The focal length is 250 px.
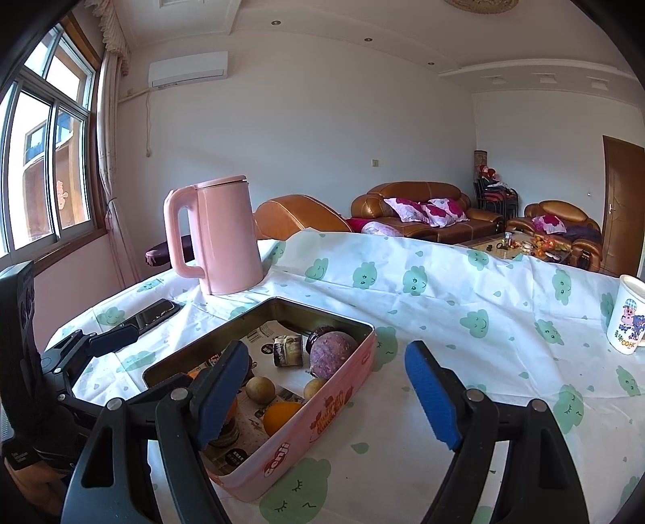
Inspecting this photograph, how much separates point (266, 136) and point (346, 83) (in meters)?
1.247

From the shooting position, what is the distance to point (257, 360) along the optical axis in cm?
26.7

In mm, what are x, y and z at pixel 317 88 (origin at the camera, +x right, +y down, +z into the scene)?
(-99, -2111, 2167)

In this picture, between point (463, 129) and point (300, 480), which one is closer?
point (300, 480)

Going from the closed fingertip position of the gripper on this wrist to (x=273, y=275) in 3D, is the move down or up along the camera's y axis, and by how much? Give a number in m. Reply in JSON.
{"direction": "up", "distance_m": 0.041}

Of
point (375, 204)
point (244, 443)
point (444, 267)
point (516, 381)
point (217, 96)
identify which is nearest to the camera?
point (244, 443)

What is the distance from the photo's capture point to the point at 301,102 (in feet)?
7.081

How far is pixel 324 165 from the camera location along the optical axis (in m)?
2.506

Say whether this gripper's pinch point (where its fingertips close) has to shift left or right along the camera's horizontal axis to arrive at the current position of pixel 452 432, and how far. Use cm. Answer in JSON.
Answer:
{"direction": "right", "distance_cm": 4.0}

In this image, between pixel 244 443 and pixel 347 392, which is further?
pixel 347 392

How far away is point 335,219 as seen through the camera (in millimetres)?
1372

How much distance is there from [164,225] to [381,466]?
2.464 meters

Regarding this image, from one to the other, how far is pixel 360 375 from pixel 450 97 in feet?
15.271

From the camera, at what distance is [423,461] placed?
0.139 m

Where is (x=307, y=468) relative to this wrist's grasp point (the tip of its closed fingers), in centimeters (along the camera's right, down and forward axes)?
(-1.5, 10.7, 1.6)

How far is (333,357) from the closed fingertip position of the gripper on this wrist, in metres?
0.085

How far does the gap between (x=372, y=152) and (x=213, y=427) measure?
314.1 centimetres

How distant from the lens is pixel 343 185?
8.789 feet

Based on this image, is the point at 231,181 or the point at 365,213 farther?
the point at 365,213

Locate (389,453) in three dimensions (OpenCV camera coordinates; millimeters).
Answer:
(49, 135, 151)

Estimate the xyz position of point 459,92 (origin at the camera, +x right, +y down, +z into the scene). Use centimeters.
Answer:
(239.0, -331.2, 301.2)

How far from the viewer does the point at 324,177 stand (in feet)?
8.372

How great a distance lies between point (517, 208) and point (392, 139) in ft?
7.993

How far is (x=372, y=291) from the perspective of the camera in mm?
408

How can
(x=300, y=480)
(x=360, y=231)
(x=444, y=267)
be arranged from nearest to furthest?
(x=300, y=480) → (x=444, y=267) → (x=360, y=231)

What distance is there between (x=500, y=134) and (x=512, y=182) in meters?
0.923

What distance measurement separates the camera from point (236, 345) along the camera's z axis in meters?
0.104
